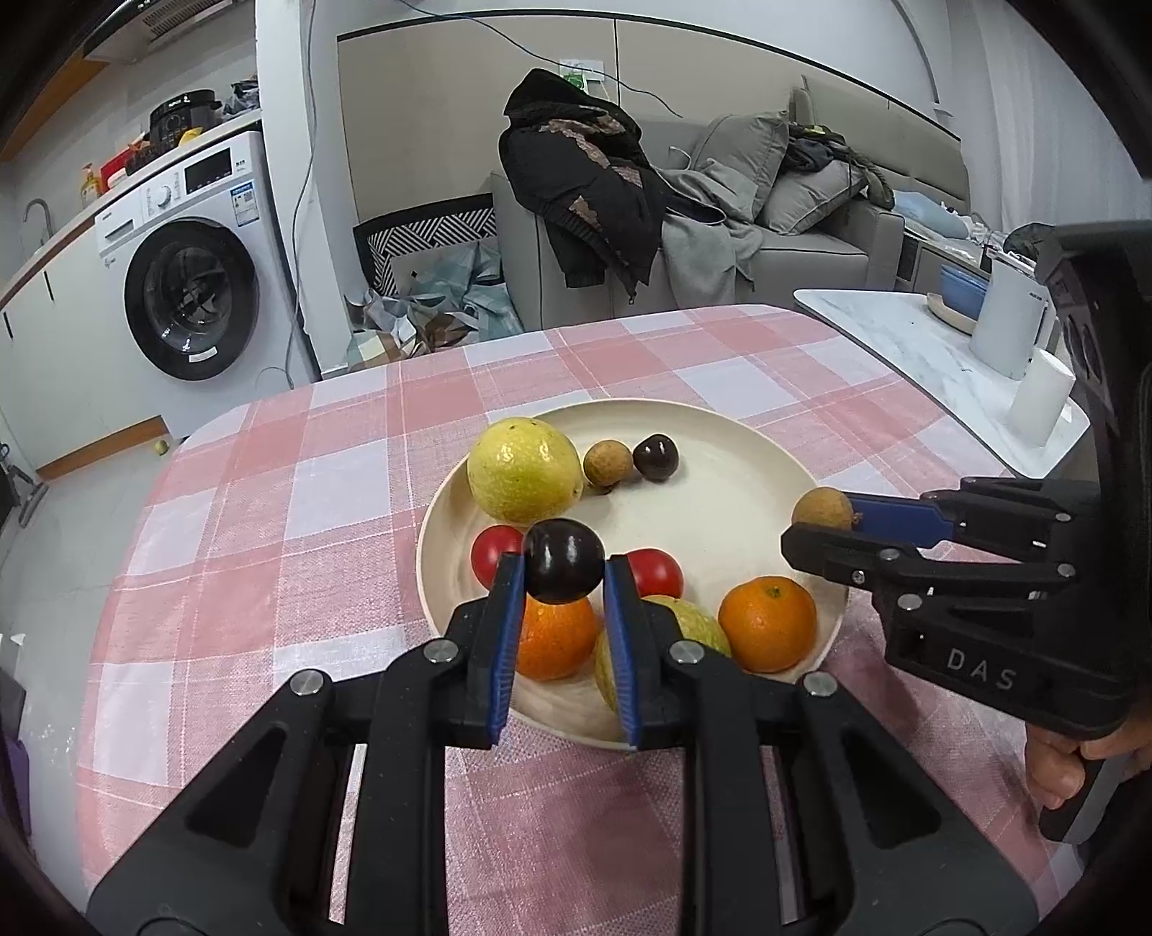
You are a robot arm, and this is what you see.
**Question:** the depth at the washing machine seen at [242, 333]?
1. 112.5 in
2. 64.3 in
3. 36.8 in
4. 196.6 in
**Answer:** 3. 36.8 in

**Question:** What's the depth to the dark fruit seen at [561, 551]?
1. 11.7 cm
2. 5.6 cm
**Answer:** 1. 11.7 cm

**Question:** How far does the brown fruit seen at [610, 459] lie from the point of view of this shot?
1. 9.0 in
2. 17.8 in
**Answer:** 1. 9.0 in

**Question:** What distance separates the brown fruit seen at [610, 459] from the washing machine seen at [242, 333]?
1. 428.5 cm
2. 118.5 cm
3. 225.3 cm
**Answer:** 2. 118.5 cm

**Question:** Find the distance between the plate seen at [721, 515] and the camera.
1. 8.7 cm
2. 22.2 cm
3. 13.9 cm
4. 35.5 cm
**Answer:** 2. 22.2 cm

